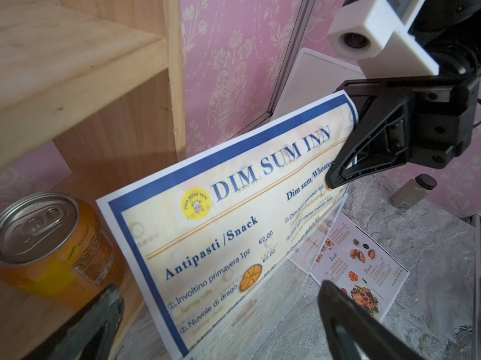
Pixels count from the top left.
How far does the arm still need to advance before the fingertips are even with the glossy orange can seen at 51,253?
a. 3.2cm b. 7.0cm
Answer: a. 3.2cm
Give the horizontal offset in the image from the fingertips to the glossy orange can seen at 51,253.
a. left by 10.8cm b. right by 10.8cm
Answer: a. left by 10.8cm
